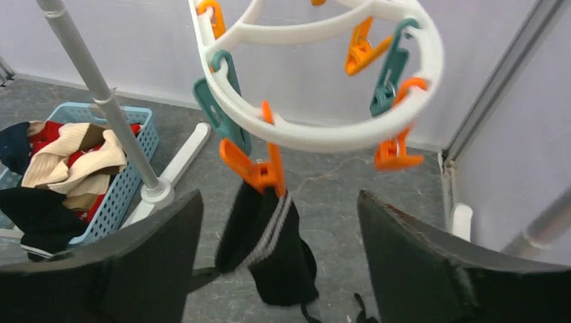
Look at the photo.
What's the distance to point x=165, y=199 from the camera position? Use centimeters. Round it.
59 centimeters
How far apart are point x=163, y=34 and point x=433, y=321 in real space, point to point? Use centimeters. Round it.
73 centimeters
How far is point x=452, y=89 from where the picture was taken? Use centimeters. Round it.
60 centimeters
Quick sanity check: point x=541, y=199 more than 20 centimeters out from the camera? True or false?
true
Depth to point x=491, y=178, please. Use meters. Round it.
0.52 meters
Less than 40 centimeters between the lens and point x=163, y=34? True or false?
false
